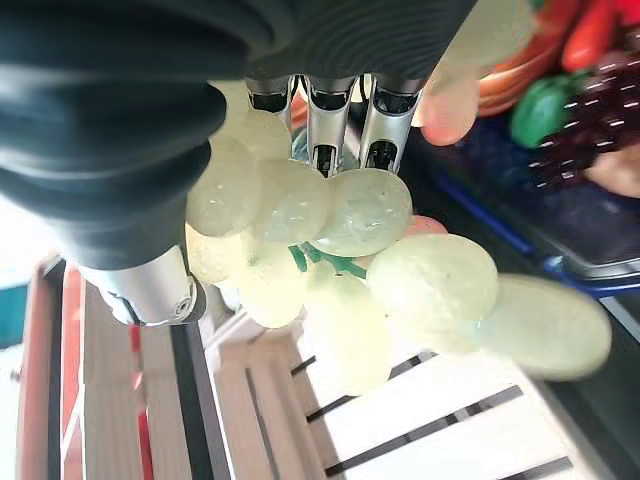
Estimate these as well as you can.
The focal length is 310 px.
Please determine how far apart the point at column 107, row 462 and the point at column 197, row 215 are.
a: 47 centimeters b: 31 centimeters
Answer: a: 47 centimeters
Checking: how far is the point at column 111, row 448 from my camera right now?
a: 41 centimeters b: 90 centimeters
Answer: a: 41 centimeters
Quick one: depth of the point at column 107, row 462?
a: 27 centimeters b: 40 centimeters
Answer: b: 40 centimeters
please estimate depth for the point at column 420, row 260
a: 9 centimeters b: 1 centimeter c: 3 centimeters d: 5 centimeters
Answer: a: 9 centimeters
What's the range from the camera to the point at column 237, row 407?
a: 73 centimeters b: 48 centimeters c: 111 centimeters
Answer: b: 48 centimeters
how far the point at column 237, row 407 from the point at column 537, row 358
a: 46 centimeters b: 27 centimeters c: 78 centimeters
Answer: a: 46 centimeters
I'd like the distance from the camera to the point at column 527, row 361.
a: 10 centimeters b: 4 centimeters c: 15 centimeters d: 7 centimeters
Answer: a: 10 centimeters
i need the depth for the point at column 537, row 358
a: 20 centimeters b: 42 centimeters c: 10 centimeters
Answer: c: 10 centimeters
